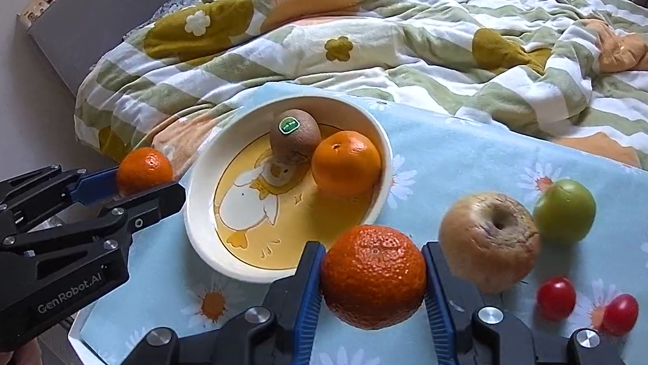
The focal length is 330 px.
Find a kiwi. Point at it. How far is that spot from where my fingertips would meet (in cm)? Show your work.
Where the fingertips would meet: at (372, 261), depth ≈ 12.9 cm
Kiwi: at (295, 134), depth ≈ 30.0 cm
Ahead = object depth - fingertip depth = 30.0 - 12.9 = 17.1 cm
Right of the fingertips ≈ -6.9 cm
Down from the fingertips ≈ -6.8 cm
Straight-line distance = √(ahead² + right² + down²) = √(17.1² + (-6.9)² + (-6.8)²) = 19.7 cm
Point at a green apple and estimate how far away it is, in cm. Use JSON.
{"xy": [563, 213], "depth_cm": 21.5}
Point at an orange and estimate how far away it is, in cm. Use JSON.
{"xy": [374, 271], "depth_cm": 9.6}
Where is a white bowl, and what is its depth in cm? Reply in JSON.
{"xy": [250, 200], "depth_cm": 30.6}
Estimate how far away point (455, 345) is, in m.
0.068
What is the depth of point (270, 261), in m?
0.266
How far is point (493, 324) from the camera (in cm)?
6.9
